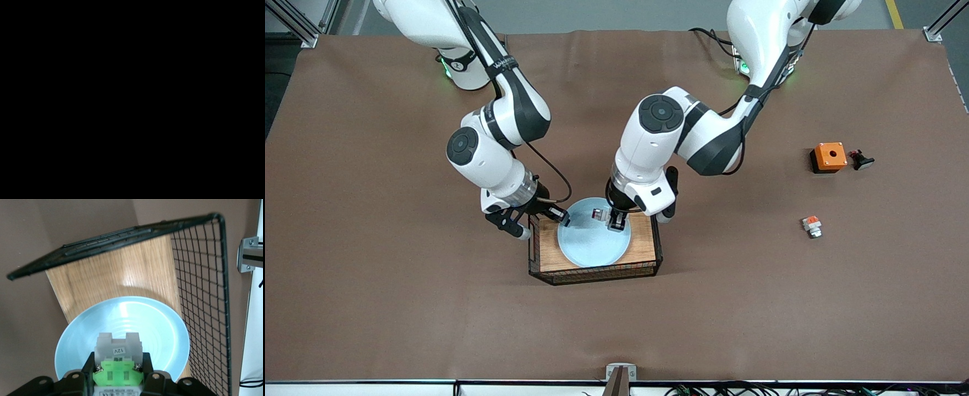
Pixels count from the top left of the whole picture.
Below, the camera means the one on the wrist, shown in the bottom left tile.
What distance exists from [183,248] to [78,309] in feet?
0.913

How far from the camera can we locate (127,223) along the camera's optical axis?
1.159 ft

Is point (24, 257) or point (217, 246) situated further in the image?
point (217, 246)

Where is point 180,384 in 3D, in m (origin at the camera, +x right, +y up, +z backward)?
(0.030, -0.053, -0.107)

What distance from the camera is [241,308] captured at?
0.484 meters

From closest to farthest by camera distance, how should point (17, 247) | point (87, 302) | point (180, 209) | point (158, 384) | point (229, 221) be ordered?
point (158, 384), point (87, 302), point (17, 247), point (180, 209), point (229, 221)

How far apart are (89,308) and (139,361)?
101 mm

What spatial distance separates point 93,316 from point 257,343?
1.817 feet

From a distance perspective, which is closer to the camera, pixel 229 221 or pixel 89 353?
pixel 89 353

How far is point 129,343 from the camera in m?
0.140

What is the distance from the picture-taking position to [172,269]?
0.232 metres

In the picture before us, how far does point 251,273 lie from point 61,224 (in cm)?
46.2

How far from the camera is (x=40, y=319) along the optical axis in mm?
378

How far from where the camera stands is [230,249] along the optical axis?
0.418m

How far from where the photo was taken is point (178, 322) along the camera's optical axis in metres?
0.243

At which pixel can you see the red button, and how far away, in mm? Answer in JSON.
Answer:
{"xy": [118, 366], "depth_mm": 132}

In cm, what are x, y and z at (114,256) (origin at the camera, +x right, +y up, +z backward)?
(-2.0, 4.9, -21.2)

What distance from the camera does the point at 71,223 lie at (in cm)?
33.2
